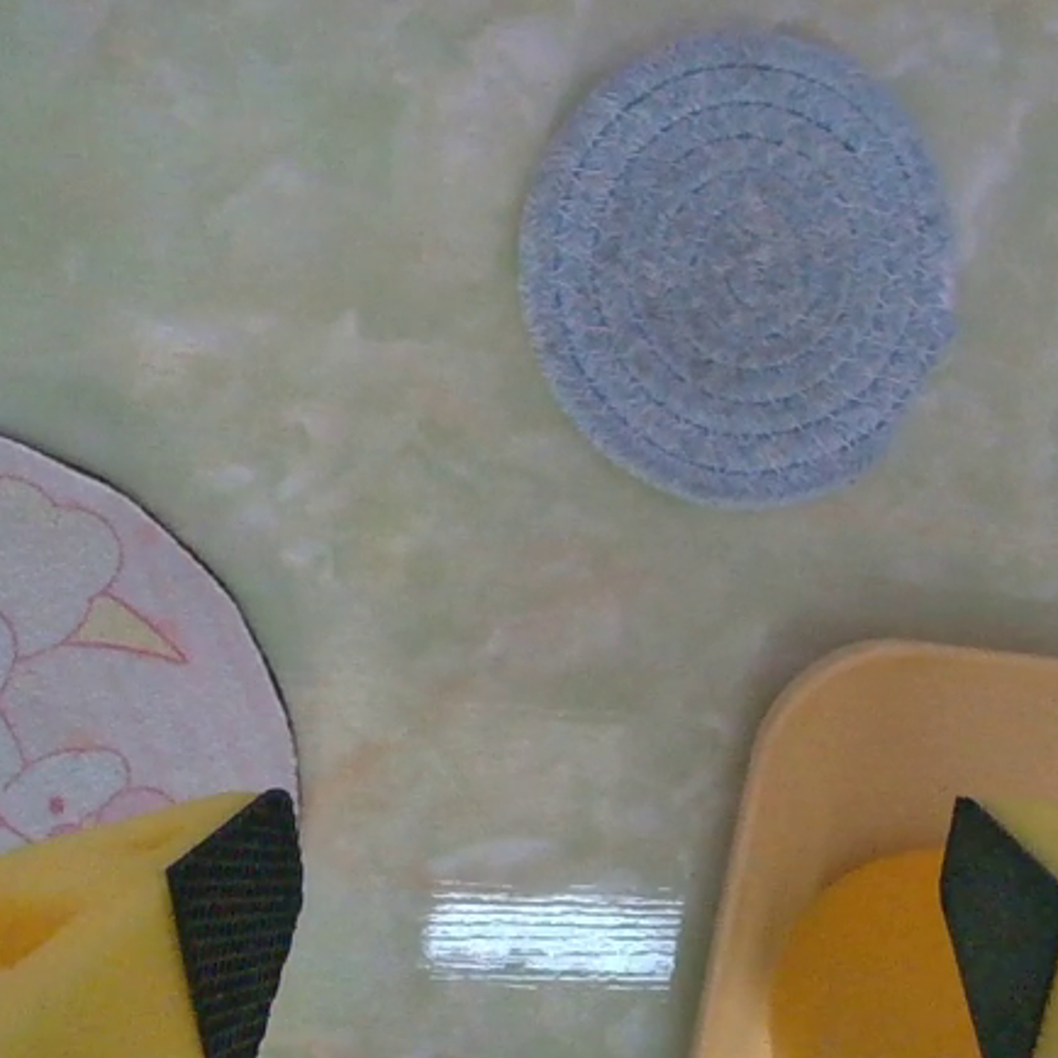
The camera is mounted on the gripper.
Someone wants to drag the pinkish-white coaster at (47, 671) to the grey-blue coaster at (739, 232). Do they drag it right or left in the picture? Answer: right
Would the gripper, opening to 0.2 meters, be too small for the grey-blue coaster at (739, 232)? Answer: no
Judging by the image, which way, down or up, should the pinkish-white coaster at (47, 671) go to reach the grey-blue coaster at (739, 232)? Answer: up
